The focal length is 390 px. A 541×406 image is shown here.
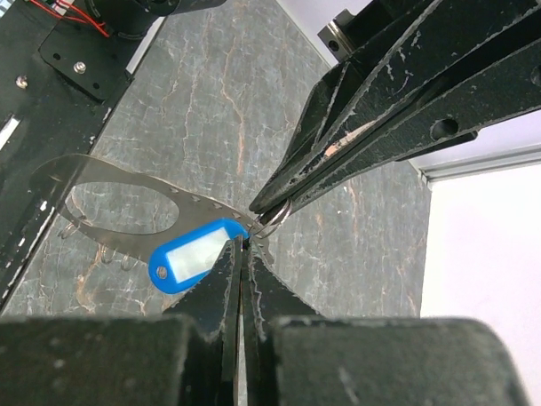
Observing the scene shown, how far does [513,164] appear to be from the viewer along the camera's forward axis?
0.854 metres

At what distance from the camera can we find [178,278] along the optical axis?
0.532ft

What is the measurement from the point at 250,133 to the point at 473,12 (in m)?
0.403

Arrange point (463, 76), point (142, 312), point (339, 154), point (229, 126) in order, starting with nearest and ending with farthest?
point (463, 76) < point (339, 154) < point (142, 312) < point (229, 126)

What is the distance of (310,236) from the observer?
22.55 inches

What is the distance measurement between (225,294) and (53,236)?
0.946 ft

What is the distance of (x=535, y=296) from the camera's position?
2.355 ft

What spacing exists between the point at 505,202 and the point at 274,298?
896 millimetres

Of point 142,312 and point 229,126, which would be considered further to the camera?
point 229,126

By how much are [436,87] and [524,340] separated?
732mm

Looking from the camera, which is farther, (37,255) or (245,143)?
(245,143)

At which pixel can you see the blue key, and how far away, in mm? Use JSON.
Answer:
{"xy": [194, 257], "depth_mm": 159}

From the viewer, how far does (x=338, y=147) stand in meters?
0.153

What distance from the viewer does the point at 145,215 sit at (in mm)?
383

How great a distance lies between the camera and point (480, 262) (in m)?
0.807

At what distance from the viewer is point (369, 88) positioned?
5.58 inches

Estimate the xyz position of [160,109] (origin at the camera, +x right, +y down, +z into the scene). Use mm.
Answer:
(-121, -102, 414)

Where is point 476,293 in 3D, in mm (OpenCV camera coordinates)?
(406, 179, 782)
